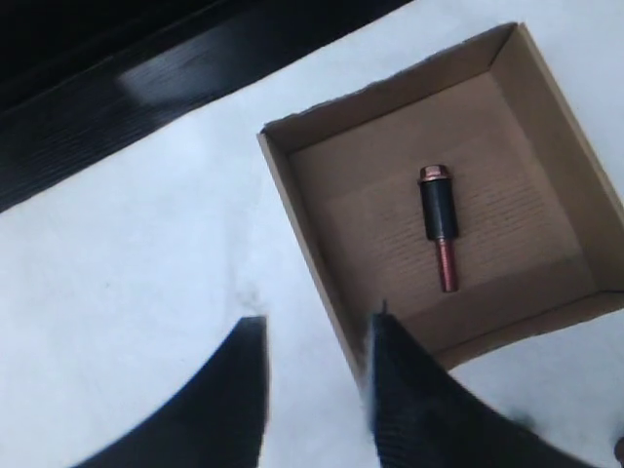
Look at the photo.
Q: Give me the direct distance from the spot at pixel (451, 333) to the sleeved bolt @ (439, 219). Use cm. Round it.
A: 7 cm
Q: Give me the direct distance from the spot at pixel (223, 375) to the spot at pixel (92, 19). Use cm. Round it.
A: 32 cm
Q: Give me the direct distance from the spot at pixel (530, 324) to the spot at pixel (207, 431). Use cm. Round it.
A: 24 cm
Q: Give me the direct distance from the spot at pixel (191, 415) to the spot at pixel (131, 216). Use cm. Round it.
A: 26 cm
